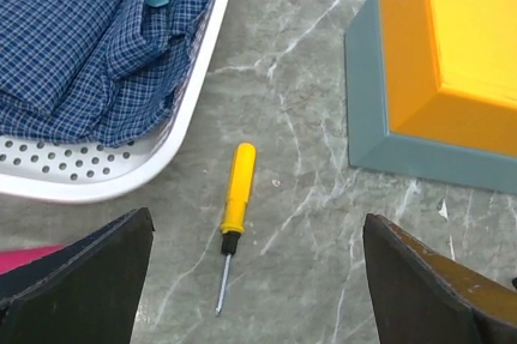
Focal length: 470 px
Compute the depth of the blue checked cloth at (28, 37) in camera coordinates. approximately 33.8 centimeters
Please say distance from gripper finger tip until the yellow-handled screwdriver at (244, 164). approximately 25.4 centimeters
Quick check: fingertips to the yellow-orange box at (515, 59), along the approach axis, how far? approximately 21.8 centimeters
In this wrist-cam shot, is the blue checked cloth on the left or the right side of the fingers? left
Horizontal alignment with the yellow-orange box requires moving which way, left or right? right
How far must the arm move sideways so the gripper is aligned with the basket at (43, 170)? left 17.4 centimeters
